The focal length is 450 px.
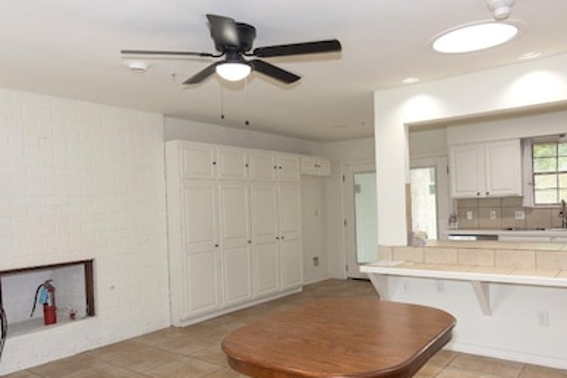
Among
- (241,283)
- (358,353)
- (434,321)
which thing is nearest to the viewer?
(358,353)

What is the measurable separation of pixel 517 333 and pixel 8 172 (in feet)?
15.0

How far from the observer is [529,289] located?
3748 mm

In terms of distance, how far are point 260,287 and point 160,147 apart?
229 centimetres

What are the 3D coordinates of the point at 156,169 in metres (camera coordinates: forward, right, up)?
(5.04, -1.46, 0.22)

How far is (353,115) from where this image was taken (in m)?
5.49

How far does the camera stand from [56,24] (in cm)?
255

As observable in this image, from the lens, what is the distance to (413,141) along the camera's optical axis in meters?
6.73

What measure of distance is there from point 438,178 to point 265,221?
2.54 meters

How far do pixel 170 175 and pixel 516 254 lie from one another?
138 inches

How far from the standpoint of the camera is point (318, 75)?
3.78 metres

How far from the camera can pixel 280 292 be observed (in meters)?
6.35

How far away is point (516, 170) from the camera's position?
5680mm

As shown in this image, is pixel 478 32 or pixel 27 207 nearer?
pixel 478 32

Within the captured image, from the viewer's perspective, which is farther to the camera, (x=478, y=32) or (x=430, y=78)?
(x=430, y=78)

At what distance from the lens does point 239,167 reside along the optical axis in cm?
572

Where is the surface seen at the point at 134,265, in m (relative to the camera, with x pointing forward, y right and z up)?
(4.77, -1.63, -0.84)

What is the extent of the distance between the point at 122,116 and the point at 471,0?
11.5 ft

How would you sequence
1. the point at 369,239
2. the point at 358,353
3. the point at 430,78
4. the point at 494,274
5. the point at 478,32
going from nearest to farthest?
the point at 358,353
the point at 478,32
the point at 494,274
the point at 430,78
the point at 369,239

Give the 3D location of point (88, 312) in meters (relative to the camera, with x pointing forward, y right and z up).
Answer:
(4.43, -1.99, -1.27)

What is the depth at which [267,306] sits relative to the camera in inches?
232

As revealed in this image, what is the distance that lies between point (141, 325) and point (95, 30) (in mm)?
3292

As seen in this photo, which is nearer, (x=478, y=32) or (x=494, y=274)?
(x=478, y=32)
